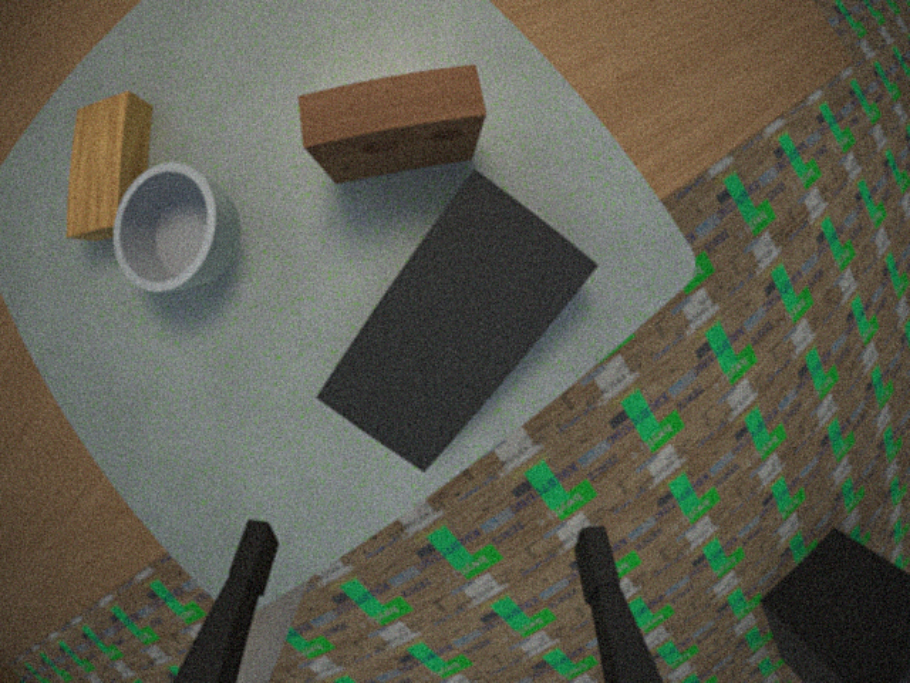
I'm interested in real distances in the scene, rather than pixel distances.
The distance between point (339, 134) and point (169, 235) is 14.1 cm.
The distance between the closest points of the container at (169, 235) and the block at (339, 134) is 5.9 cm.
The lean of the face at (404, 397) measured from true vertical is 76 degrees.
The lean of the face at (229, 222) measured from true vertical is 5 degrees.
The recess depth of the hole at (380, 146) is 0.4 cm.
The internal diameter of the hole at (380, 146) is 1.8 cm.
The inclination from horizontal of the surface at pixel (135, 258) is 88 degrees.
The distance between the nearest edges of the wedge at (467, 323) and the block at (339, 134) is 1.5 cm.
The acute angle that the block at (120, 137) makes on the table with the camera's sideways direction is 87 degrees.
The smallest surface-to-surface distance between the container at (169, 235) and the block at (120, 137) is 0.5 cm.
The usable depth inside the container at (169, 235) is 3.5 cm.
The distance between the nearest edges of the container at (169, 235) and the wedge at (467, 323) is 8.8 cm.
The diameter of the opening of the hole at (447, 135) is 1.5 cm.
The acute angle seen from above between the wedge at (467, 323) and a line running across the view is 54 degrees.
